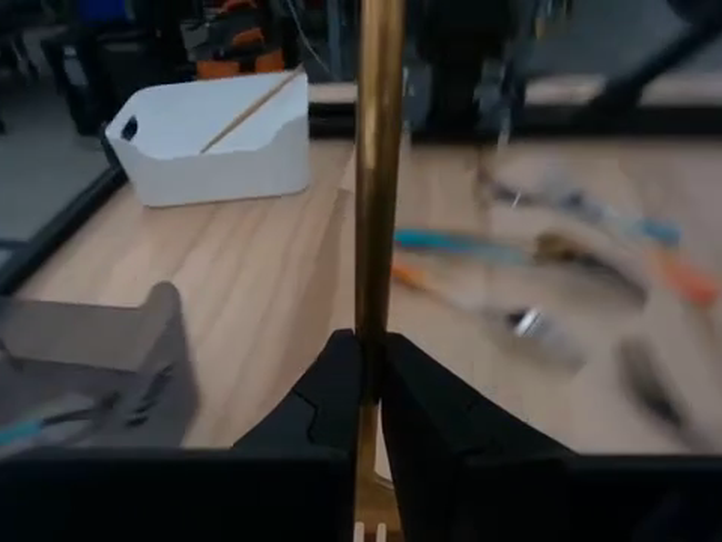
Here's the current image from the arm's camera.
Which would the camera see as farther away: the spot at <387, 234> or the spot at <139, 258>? spot at <139, 258>
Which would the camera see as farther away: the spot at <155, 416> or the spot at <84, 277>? spot at <84, 277>
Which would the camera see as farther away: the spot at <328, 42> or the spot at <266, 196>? spot at <328, 42>
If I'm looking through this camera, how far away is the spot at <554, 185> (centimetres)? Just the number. 48.0
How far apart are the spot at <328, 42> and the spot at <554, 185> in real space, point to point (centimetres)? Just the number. 275.4
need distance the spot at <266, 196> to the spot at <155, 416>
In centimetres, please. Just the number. 28.6
